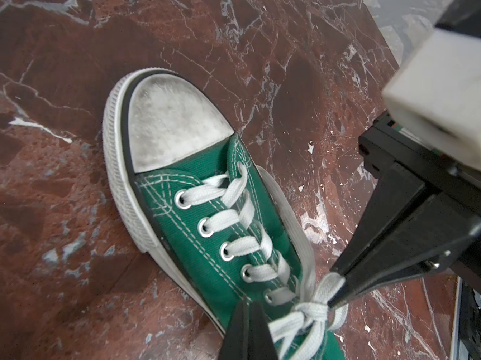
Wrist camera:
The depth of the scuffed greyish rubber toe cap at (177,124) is 0.13 metres.
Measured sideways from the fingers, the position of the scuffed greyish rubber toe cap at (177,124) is 0.04 metres left.
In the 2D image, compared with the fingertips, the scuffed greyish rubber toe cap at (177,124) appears higher.
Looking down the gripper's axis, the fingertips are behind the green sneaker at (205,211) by 0.05 metres.
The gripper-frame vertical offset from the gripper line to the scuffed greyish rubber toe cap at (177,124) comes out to 0.05 metres up.
